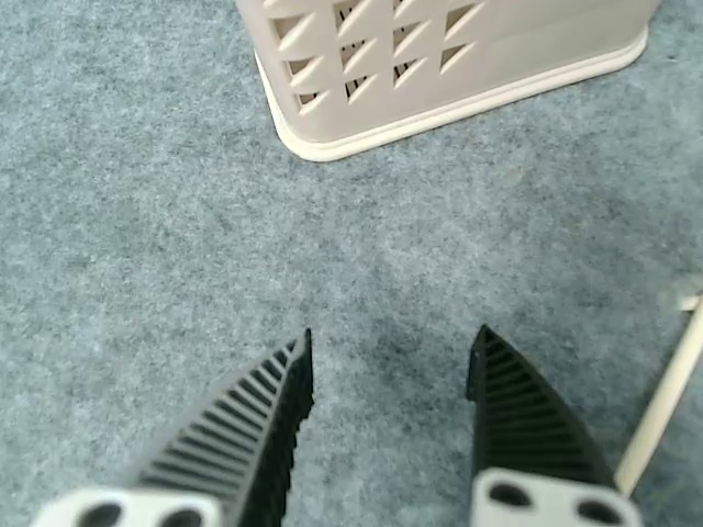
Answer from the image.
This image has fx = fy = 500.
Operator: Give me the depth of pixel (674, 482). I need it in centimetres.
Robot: 14.4 centimetres.
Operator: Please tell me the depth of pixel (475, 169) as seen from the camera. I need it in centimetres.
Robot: 16.7 centimetres.
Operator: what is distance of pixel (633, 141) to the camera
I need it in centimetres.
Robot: 16.7 centimetres.
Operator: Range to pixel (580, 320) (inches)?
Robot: 6.1 inches.
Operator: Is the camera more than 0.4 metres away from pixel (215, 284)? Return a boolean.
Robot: False
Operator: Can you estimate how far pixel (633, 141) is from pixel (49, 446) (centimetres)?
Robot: 21.5 centimetres.
